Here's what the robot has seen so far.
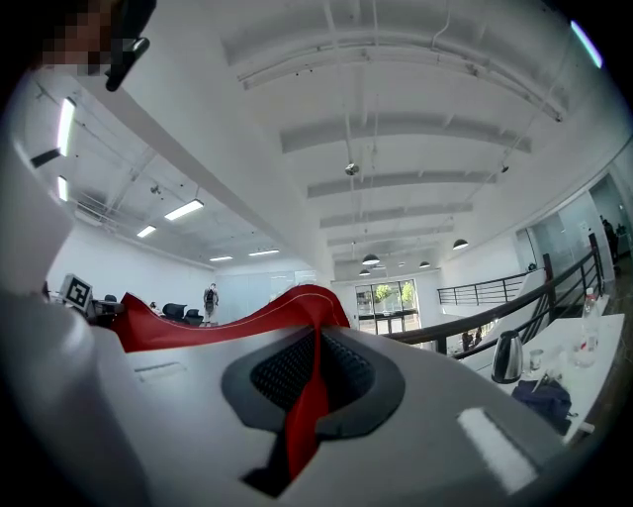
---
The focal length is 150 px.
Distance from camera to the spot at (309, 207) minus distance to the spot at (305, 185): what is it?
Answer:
0.72 m
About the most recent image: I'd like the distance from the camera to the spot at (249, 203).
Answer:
1.48 m
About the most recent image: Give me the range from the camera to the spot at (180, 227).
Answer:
4.42 m
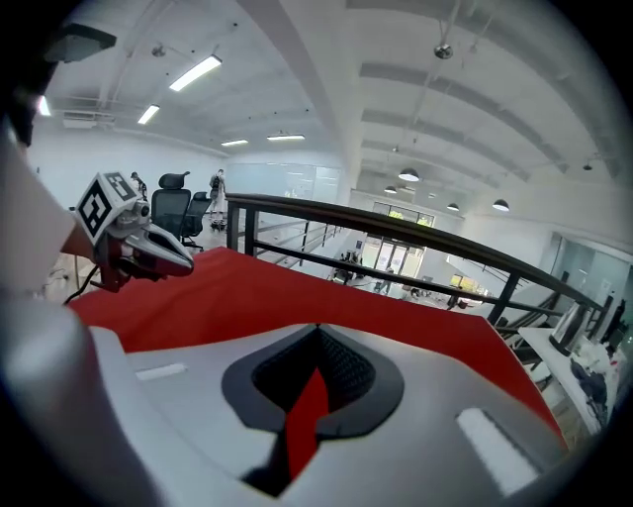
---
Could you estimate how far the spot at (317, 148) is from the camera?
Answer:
4.58 m
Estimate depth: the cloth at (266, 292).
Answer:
0.40 m
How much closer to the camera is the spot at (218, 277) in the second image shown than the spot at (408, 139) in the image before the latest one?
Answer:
1.70 m
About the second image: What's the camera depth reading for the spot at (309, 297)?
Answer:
0.41 m
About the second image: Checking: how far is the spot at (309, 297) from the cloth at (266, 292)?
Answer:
0.12 m
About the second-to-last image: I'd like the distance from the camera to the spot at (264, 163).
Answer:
1.81 m
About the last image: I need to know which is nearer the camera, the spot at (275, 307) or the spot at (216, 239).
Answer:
the spot at (275, 307)
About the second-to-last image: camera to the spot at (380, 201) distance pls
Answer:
4.02 m
